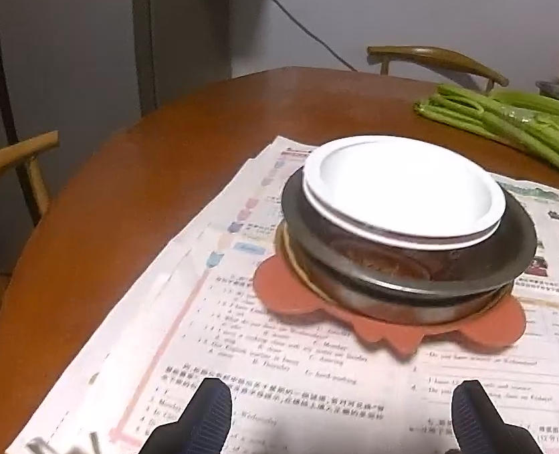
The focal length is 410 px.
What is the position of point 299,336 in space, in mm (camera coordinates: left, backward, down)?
(-11, -229, 62)

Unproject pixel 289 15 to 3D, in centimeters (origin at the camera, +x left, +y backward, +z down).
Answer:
(-1.1, -134.7, -76.3)

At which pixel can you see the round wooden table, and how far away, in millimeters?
(152, 154), 443 millimeters

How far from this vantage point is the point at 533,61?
122.3cm

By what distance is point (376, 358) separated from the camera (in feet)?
0.701

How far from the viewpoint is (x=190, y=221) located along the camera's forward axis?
331 mm

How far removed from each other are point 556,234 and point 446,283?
0.218 metres

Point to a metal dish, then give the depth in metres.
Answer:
(412,265), 0.182 metres

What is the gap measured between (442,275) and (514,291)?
11.3cm

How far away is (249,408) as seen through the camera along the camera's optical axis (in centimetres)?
19.0

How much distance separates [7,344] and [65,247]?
0.102 meters

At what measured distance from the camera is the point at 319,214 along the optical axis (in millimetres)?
203

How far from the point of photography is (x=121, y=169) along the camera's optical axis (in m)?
0.419

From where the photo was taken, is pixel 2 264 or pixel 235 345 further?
pixel 2 264

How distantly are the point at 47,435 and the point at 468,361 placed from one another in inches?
9.35

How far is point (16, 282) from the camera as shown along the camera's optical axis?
27.3 cm

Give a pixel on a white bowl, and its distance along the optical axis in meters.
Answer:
[400,192], 0.226 meters

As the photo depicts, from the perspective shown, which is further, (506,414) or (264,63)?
(264,63)

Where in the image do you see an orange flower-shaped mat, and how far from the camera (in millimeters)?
[285, 295], 223 millimeters

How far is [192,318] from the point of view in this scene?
0.793 ft

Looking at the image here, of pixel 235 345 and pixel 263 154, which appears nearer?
pixel 235 345
